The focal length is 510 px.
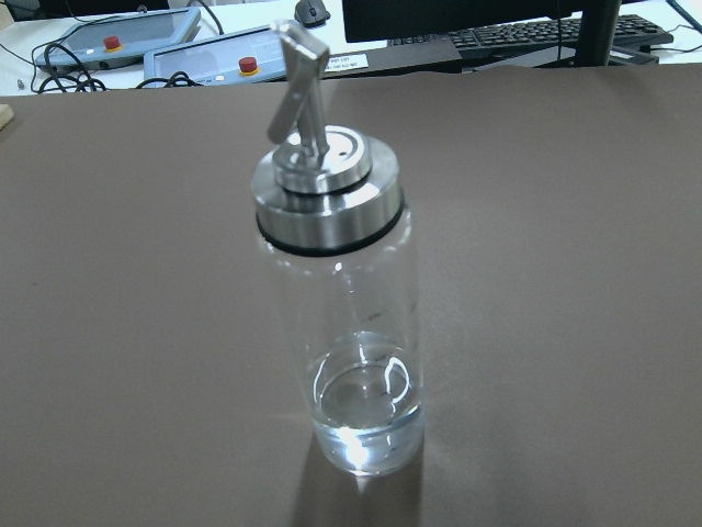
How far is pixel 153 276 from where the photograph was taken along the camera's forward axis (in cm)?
38.5

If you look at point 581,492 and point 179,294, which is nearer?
point 581,492

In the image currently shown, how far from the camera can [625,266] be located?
13.48 inches

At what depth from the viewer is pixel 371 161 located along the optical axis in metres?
0.17

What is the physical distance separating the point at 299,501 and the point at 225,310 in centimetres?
14.5

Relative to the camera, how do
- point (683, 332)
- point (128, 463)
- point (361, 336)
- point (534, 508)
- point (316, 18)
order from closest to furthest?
1. point (361, 336)
2. point (534, 508)
3. point (128, 463)
4. point (683, 332)
5. point (316, 18)

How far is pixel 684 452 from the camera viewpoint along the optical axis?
0.816 feet

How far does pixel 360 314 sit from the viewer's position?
0.18m

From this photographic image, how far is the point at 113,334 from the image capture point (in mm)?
346

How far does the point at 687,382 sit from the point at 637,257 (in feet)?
0.33

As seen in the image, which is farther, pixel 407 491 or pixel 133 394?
pixel 133 394

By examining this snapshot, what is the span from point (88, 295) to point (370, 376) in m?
0.27

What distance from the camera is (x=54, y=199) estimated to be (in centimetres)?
47.7

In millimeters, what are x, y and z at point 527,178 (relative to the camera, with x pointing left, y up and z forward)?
(-147, 70, 426)

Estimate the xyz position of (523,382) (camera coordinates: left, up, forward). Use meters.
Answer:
(-0.097, -0.068, 0.287)

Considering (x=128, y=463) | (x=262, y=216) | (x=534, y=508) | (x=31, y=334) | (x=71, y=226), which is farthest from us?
(x=71, y=226)

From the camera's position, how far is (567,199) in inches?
15.75

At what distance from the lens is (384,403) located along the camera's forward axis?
0.22 meters

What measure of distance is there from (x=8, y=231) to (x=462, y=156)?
41.0 cm

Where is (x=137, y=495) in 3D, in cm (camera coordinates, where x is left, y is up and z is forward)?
(11.1, -12.1, 26.2)

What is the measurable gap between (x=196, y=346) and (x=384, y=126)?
297 millimetres

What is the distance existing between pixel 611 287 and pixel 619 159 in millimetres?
155

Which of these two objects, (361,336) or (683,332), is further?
(683,332)
